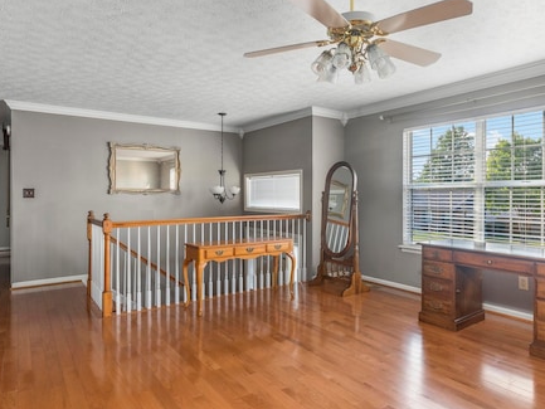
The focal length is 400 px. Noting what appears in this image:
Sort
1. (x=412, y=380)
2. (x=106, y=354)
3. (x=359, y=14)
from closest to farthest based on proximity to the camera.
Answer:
(x=359, y=14) < (x=412, y=380) < (x=106, y=354)

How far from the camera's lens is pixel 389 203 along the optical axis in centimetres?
534

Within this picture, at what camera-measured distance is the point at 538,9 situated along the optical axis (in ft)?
8.92

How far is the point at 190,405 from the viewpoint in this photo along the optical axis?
238 centimetres

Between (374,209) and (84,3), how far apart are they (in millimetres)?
4153

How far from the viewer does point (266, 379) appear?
271 centimetres

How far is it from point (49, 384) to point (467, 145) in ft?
15.0

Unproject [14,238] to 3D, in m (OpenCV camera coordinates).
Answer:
(-3.49, 0.47, 5.47)

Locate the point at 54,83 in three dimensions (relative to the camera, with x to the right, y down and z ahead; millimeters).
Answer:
(-2440, -1351, 4579)

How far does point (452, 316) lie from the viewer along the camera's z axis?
3.68 meters

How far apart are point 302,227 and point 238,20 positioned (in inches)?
135

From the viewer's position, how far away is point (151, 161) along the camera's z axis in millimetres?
6563

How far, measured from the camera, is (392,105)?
525 cm

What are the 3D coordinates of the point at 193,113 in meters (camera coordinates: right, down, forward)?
(-1.21, -1.39, 6.20)

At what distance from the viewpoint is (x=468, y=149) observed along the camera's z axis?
177 inches

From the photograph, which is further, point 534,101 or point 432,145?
point 432,145

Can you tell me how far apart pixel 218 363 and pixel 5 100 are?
4581 millimetres

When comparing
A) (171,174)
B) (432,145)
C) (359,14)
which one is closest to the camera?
(359,14)

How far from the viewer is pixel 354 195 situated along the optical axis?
5018 mm

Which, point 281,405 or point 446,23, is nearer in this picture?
point 281,405

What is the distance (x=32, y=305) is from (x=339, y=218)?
3.92m

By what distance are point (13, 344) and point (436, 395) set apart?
3.39m

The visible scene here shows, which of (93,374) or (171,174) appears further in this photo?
(171,174)
